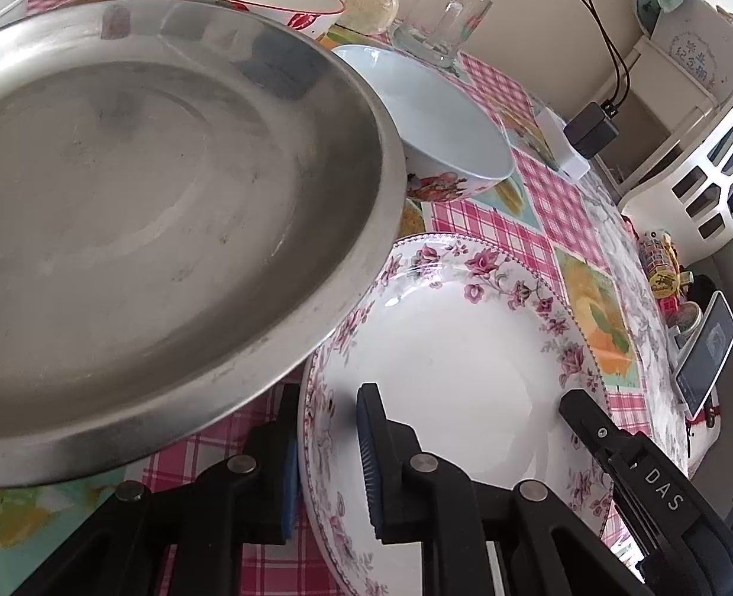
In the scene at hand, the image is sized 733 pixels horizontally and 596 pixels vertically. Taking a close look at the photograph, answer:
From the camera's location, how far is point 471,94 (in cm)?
35.9

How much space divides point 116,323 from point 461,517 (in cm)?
9.6

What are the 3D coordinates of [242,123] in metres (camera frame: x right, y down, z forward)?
(-0.052, -0.076, 0.138)

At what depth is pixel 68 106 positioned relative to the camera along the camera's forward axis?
10.5 cm

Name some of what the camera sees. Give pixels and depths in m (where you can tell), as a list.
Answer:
- white basket [706, 144]
- pale blue bowl [439, 131]: 0.208 m
- red-rimmed bowl [267, 2]
- large steel plate [109, 226]: 0.092 m

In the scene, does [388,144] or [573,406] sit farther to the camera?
[573,406]

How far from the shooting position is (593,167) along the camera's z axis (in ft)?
1.669

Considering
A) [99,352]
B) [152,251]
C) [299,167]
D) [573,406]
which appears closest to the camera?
[99,352]

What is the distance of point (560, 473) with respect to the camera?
0.159 meters

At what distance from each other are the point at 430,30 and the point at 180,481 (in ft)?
1.491

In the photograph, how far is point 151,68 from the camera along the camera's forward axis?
0.135m

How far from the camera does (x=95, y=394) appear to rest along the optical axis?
2.55 inches

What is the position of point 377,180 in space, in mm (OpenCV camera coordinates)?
(4, -34, 103)

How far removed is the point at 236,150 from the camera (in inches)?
5.09

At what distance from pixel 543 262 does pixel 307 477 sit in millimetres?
234

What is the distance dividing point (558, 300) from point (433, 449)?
10.7cm

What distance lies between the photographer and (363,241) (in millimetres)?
86
